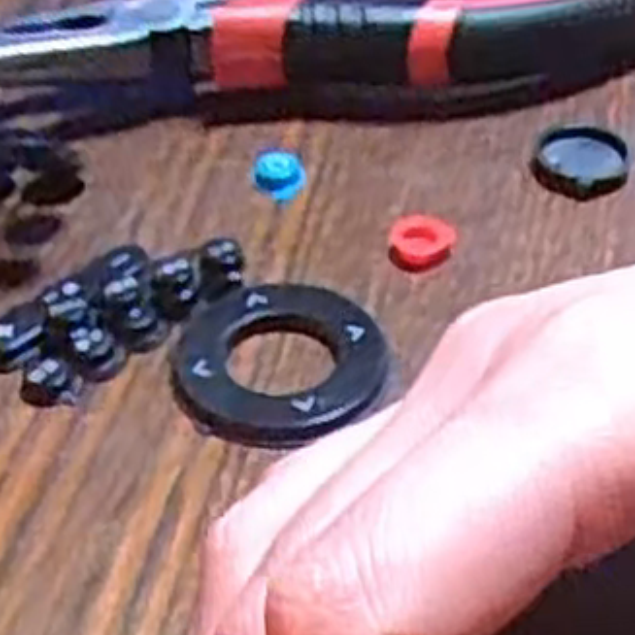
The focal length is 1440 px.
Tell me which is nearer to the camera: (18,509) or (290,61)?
(18,509)

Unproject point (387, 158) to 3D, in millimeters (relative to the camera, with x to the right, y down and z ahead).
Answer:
(13, -30, 278)

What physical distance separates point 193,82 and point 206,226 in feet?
0.111

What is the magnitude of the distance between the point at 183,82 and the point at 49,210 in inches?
1.44

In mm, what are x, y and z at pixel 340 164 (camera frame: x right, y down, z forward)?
(5, -28, 275)

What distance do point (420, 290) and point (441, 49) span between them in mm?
56

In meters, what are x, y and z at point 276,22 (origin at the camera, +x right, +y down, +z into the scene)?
(-0.007, -0.055, 0.280)

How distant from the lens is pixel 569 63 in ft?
0.949

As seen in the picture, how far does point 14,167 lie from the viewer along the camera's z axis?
27.3 cm

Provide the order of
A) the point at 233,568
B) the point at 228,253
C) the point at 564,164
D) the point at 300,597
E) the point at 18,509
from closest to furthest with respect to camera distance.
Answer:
the point at 300,597 < the point at 233,568 < the point at 18,509 < the point at 228,253 < the point at 564,164

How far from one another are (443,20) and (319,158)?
35 millimetres

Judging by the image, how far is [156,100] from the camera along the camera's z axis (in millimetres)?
281

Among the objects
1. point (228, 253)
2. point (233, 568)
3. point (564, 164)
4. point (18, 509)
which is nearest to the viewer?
point (233, 568)

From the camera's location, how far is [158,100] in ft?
0.924

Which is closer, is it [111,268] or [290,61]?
[111,268]

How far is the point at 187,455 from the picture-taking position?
0.222 meters

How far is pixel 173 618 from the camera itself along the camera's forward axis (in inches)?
7.90

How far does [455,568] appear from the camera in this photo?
0.136 m

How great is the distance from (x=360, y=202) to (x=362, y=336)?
3.7cm

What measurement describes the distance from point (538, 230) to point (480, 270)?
0.015 meters

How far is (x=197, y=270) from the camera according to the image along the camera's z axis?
24.6 centimetres

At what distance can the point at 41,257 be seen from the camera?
0.846 feet

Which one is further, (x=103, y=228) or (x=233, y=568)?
(x=103, y=228)
